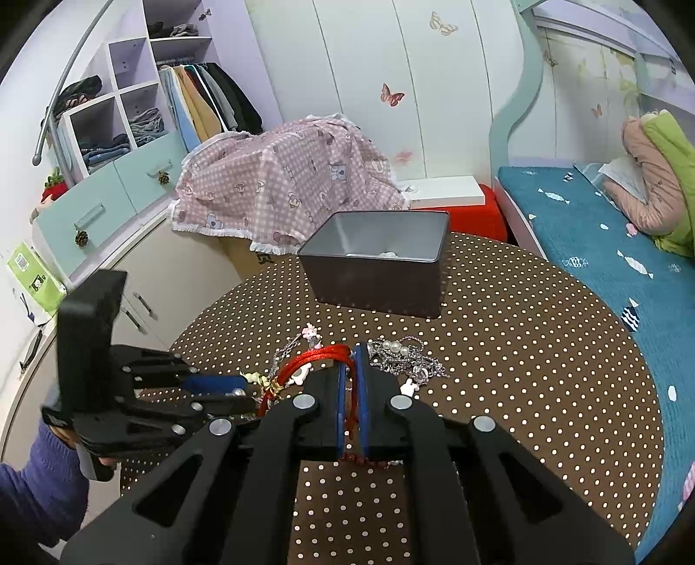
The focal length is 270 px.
Looking through the camera, point (322, 77) is about 43 in away.
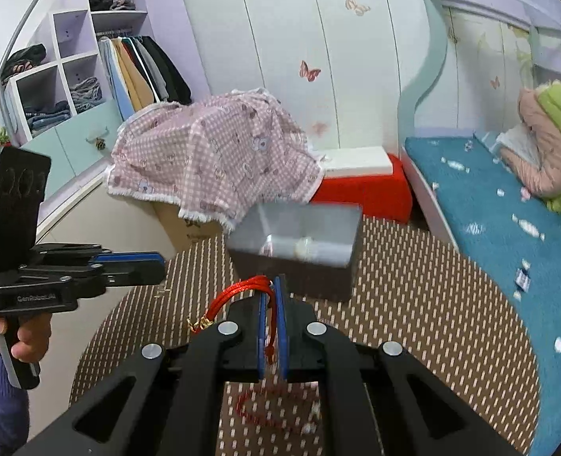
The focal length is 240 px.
Looking through the camera, point (94, 273) is about 5 in away.
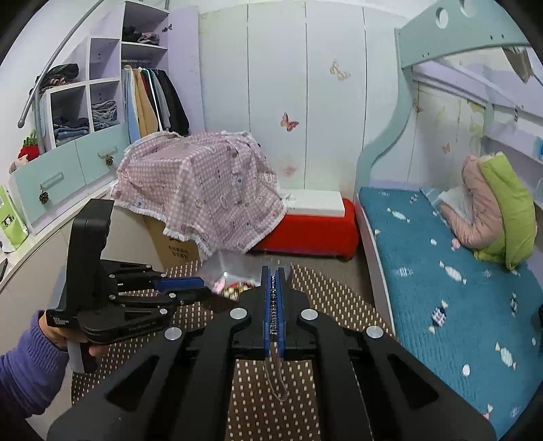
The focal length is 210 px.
Looking through the camera, point (416, 317) is about 21 in away.
